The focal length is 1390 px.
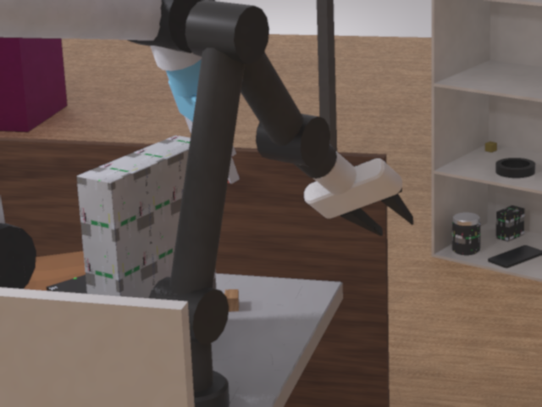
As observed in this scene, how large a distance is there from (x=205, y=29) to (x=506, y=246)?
233.3 cm

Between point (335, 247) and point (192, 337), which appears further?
point (335, 247)

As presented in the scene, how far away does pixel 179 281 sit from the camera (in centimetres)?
168.4

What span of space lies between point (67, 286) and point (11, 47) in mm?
3097

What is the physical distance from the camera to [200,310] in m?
1.668

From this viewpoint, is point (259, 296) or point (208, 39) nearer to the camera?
point (208, 39)

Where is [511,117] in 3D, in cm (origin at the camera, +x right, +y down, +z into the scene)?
(67.0, -24.0, 387.6)

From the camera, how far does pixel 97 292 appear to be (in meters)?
1.801

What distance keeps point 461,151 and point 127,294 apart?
2.177 metres

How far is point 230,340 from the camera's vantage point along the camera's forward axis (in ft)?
6.360

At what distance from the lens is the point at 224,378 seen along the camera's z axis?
68.89 inches

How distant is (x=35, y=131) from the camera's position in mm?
5132

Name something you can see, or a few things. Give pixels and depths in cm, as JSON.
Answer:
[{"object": "block", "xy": [232, 299], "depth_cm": 202.4}]

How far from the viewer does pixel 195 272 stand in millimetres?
1679

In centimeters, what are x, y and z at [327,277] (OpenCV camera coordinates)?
(9.9, 13.1, 245.4)

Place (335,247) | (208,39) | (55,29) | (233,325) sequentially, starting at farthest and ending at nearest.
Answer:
(335,247) > (233,325) > (55,29) > (208,39)

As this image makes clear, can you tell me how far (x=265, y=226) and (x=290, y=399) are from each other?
0.339m

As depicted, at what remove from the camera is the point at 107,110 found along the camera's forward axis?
537.2cm
